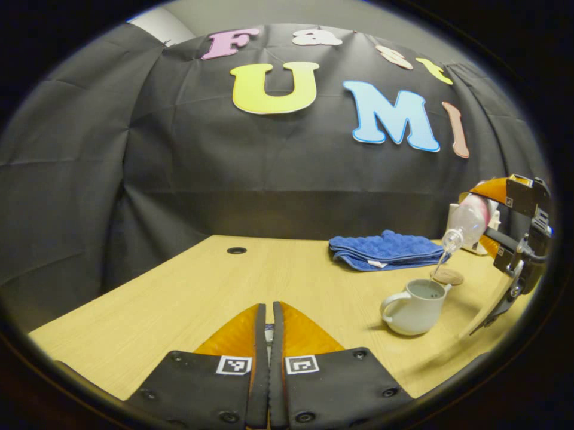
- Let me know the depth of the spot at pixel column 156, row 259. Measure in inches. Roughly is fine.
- Somewhere near 26 in.
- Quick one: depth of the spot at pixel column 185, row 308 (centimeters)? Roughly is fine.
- The camera is 22 cm from the spot at pixel column 185, row 308.
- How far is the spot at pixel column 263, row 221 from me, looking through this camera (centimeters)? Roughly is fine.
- I'd say 64 cm.
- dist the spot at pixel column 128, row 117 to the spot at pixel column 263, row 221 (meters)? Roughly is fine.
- I get 0.81 m.
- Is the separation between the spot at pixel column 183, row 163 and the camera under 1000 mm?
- Yes
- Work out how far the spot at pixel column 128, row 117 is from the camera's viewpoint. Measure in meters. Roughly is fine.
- Roughly 0.51 m.
